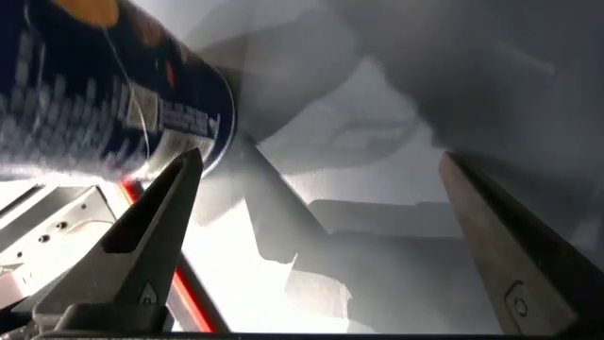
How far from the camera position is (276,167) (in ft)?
0.523

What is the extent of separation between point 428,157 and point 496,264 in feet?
0.211

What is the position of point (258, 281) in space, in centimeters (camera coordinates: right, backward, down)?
(-2.2, -15.8, 5.8)

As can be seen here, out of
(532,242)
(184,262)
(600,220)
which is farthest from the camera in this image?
(184,262)

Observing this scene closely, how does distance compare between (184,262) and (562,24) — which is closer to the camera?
(562,24)

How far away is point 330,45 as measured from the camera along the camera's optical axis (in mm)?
157

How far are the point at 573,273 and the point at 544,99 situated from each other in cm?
9.4

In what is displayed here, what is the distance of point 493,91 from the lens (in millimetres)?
138

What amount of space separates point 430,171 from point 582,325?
0.284 ft

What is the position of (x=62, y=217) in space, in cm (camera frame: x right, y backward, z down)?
(-28.9, -37.0, 5.9)

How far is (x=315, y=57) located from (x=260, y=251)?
104 millimetres

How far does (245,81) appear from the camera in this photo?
167 mm

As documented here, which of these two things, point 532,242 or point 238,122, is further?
point 238,122

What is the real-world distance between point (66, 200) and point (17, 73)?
0.389 metres

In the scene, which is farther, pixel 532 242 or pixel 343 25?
pixel 343 25

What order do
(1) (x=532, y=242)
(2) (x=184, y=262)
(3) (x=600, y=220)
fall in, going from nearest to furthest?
(1) (x=532, y=242), (3) (x=600, y=220), (2) (x=184, y=262)

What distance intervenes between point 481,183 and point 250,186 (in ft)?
0.348

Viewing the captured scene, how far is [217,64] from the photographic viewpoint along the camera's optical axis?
6.78 inches

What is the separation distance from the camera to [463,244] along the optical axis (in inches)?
5.36

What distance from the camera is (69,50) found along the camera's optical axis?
7.2 centimetres

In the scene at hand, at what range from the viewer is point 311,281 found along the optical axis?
15.2 cm

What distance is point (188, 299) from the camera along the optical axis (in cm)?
16.5

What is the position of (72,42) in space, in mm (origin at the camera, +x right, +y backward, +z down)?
(-55, -73, -30)
